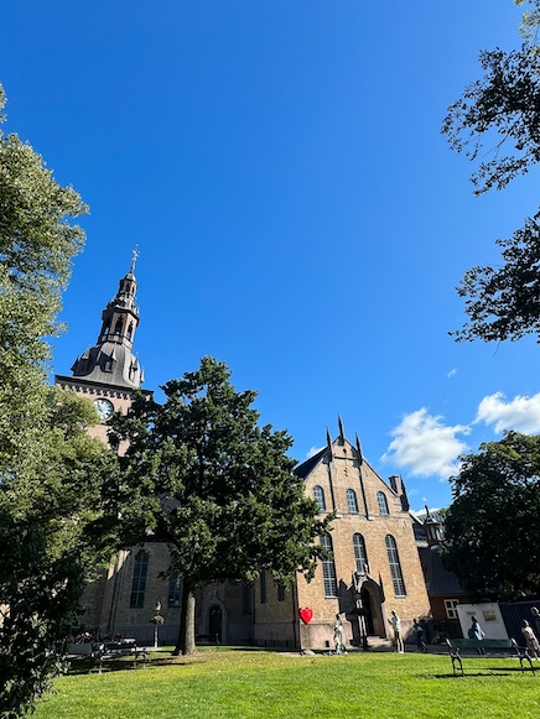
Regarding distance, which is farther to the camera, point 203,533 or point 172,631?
point 172,631

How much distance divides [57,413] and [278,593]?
22.7 metres

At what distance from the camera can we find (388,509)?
40.5 m

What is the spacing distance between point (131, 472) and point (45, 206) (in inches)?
464

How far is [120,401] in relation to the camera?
4811 centimetres

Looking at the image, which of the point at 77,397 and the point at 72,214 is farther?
the point at 77,397

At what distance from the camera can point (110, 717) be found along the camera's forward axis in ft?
30.3

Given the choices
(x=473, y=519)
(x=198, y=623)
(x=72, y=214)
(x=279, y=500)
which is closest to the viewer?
(x=72, y=214)

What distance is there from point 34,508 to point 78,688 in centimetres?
1068

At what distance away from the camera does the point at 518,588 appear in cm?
3151

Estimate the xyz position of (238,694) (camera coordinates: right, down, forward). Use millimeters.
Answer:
(-834, 8662, 11355)

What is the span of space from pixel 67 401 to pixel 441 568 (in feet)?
126

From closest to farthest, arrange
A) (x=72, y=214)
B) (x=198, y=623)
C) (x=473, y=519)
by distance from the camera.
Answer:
(x=72, y=214), (x=473, y=519), (x=198, y=623)

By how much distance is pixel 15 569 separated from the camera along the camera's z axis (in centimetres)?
632

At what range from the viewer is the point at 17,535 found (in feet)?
22.0

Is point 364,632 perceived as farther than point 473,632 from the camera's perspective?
Yes

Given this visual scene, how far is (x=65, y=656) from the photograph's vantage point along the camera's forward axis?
6.42 m

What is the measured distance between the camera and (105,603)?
3719cm

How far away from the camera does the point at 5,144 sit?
14.8 meters

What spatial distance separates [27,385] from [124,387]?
118 ft

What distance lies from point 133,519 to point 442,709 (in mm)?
13939

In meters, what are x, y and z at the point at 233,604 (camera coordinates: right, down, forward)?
(-3.51, 23.12, 41.44)

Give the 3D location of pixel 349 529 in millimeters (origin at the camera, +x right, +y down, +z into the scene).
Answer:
(6702, 14436, 37678)
